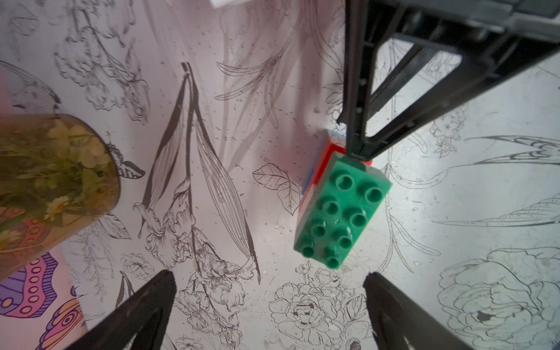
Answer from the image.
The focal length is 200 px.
Is the green brick seen at 353,187 leftward or rightward of the gripper? -> right
From this vantage point, how far off is the green brick seen at 353,187 in centimetres? Roughly is fine. Leave out the unit. -> 10
how far is the green brick seen at 353,187 off the gripper line vertically in the hand cam
In centimetres, please. Roughly is fine. -> up: 3
